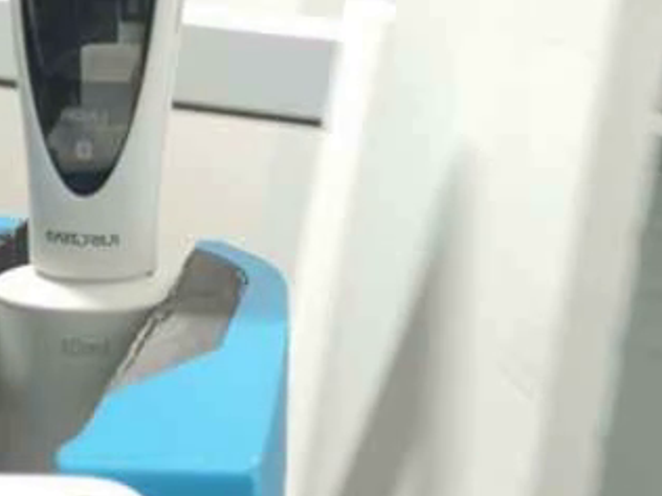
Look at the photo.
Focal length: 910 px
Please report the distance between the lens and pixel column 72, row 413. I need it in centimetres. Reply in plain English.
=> Estimated at 12.6 centimeters.
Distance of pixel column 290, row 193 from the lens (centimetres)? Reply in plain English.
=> 64.7 centimeters from the camera.
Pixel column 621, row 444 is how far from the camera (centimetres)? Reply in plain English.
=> The camera is 73.1 centimeters from pixel column 621, row 444.
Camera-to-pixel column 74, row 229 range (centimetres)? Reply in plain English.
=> Close to 12.6 centimeters.
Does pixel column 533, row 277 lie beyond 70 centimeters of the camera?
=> No.
